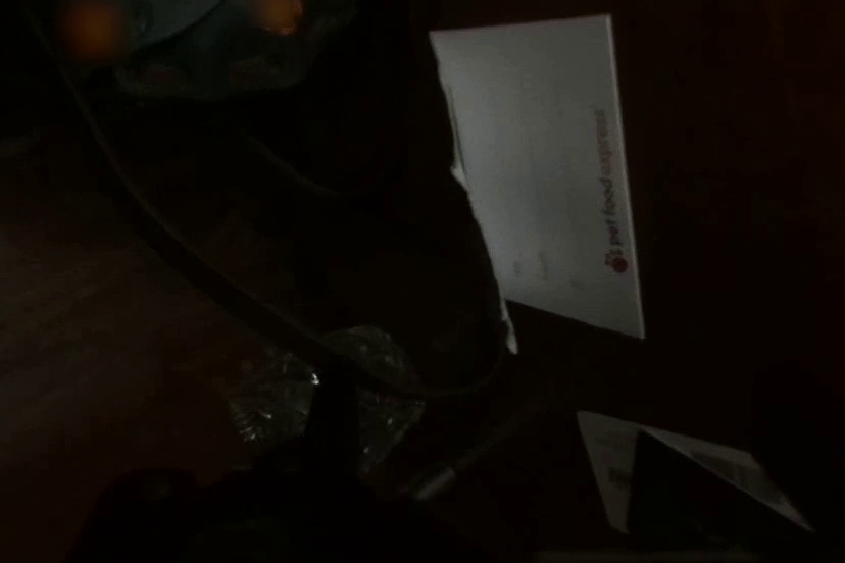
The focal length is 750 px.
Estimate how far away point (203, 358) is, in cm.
34.7
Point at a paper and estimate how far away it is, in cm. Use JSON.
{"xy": [528, 74], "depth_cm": 20.6}
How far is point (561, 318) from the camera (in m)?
0.242
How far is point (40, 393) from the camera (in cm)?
31.3
